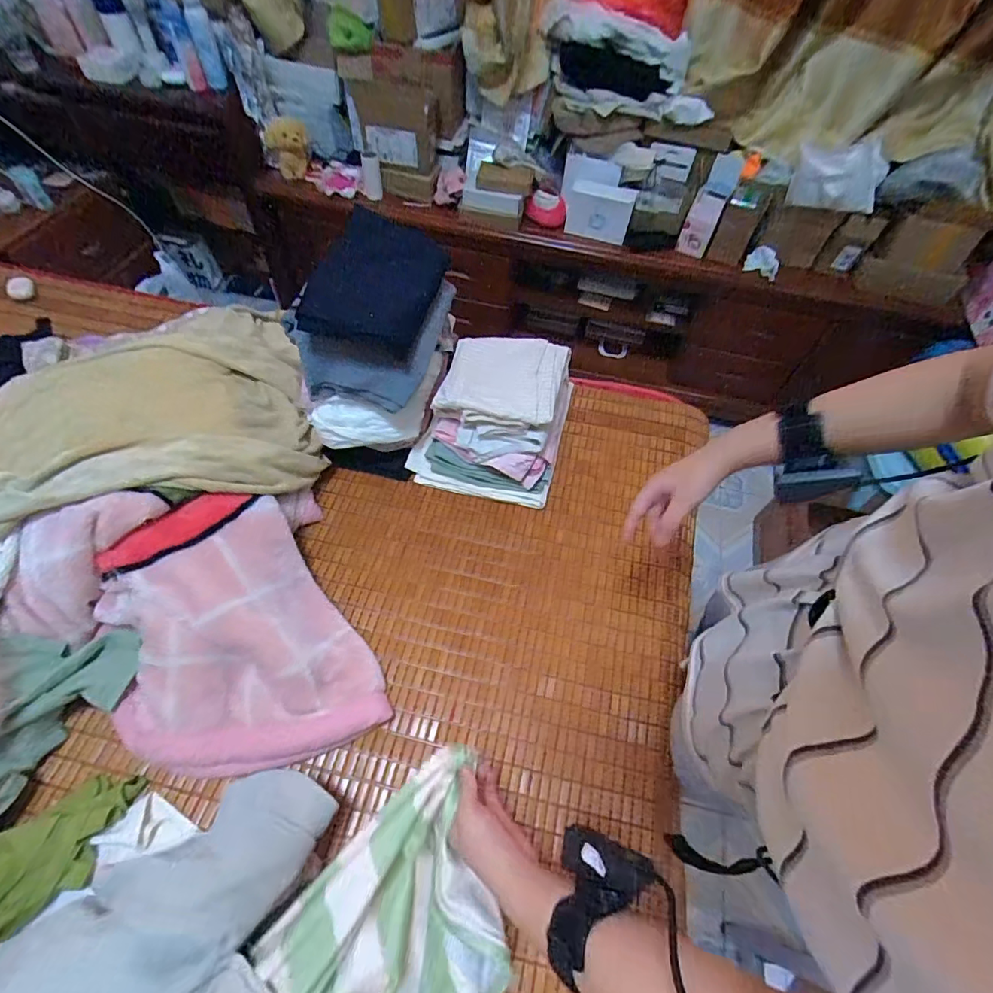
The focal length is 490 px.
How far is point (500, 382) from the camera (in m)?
0.86
